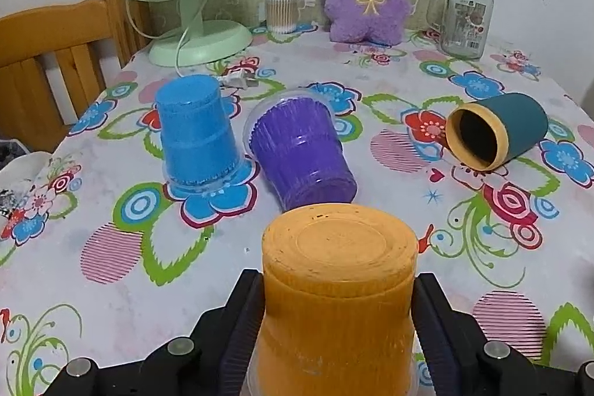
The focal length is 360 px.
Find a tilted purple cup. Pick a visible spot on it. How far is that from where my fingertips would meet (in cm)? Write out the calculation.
Where the fingertips would meet: pixel (333, 278), depth ≈ 13.1 cm
Tilted purple cup: pixel (303, 152), depth ≈ 23.9 cm
Forward = object depth - fingertip depth = 23.9 - 13.1 = 10.8 cm
Right of the fingertips ≈ -2.1 cm
Down from the fingertips ≈ -5.6 cm
Straight-line distance = √(forward² + right² + down²) = √(10.8² + (-2.1)² + (-5.6)²) = 12.3 cm
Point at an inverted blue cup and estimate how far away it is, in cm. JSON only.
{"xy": [198, 135], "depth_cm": 25.9}
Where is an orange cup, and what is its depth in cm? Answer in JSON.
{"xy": [339, 315], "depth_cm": 10.2}
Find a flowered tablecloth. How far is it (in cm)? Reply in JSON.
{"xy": [128, 275], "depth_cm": 22.0}
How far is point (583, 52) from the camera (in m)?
0.66
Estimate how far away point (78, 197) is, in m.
0.27
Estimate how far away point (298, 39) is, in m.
0.55
